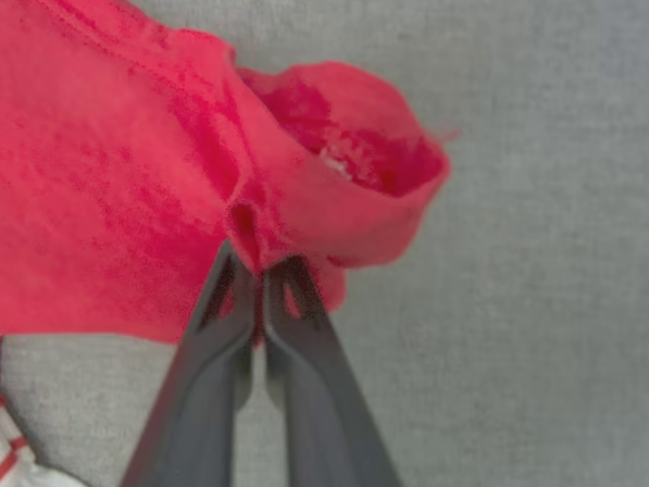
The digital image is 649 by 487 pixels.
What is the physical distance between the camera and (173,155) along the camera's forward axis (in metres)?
0.15

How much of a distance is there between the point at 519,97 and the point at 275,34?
0.07 metres

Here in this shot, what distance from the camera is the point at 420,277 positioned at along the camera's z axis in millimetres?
164

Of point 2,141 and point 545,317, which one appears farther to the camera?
point 545,317

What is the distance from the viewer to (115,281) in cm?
15.5

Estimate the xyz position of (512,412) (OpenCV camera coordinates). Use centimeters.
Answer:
(5.6, 5.1, 17.2)

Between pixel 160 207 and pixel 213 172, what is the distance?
0.066 ft

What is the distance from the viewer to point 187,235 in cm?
15.4

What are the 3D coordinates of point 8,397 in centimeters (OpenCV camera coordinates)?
(-10.1, 4.9, 15.8)

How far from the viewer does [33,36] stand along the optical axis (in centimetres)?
14.8

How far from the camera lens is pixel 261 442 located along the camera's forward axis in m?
0.16

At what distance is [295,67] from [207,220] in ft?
0.17

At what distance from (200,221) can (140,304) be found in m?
0.03

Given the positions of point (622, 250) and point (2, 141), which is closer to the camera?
point (2, 141)

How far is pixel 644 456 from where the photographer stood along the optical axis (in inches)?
6.99

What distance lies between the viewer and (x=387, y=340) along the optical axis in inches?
6.50

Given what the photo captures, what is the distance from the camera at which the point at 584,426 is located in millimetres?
174

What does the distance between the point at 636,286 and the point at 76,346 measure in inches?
6.74

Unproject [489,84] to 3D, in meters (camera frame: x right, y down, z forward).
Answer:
(0.048, -0.047, 0.162)

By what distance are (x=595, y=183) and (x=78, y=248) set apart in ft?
0.51
